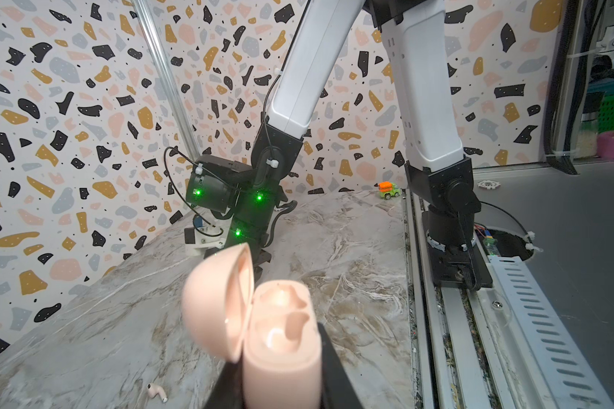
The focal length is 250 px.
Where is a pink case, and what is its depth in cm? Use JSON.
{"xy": [249, 332], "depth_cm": 6.7}
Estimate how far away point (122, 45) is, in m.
0.740
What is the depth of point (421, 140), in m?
0.342
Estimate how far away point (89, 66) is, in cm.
66.2
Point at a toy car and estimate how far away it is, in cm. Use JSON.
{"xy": [390, 191], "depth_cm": 62.4}
